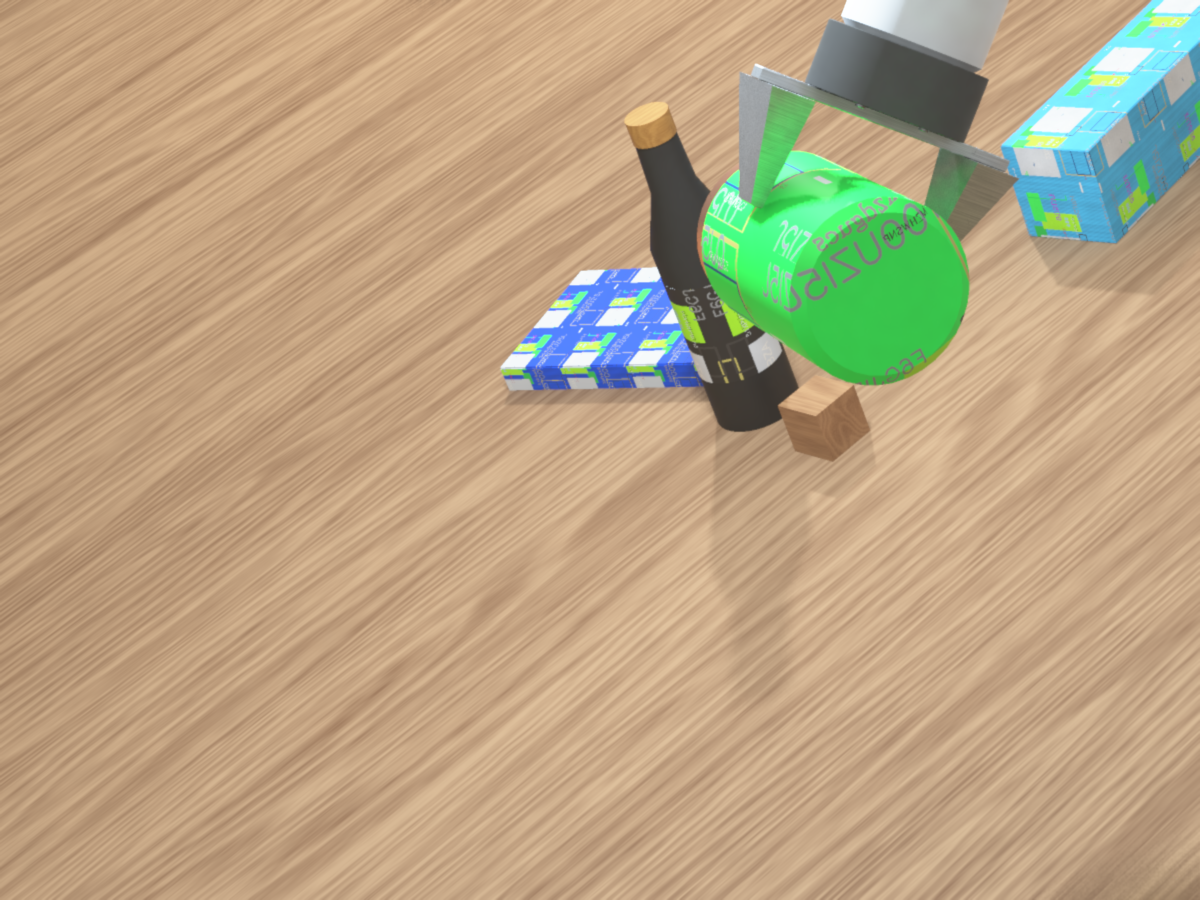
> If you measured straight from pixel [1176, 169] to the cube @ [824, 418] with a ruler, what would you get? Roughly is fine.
Approximately 1 foot
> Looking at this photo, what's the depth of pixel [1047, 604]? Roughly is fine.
Approximately 6 feet
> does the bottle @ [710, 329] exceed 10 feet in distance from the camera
Nope
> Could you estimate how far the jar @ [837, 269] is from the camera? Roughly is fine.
Approximately 5 feet
